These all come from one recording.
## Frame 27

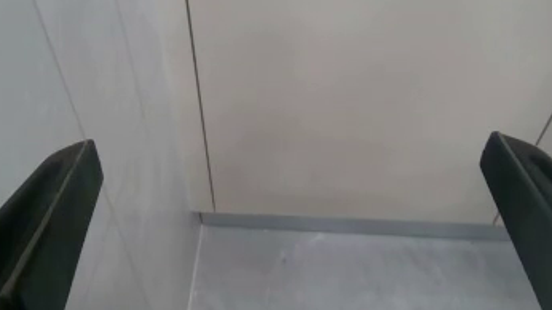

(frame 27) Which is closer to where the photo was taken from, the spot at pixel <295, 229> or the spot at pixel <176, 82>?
The spot at pixel <176, 82>

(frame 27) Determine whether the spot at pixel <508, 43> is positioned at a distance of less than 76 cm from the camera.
Yep

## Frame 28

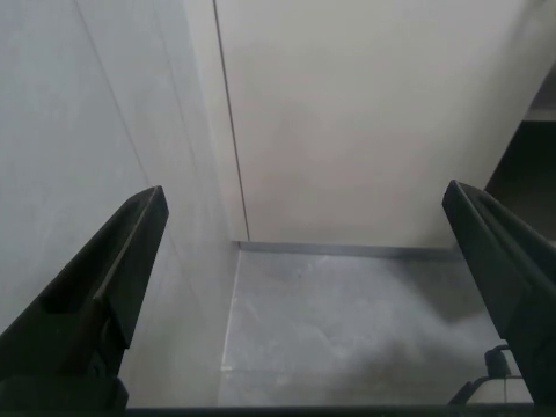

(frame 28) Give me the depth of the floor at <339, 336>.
70.2 cm

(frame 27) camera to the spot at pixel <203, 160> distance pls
63.7 cm

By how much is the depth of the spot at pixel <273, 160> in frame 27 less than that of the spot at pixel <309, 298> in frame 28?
11.4 cm

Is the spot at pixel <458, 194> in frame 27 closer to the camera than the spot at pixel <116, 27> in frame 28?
Nope

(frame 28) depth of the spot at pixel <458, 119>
49.6 cm

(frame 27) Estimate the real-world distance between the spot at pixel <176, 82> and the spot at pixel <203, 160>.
12.7 cm

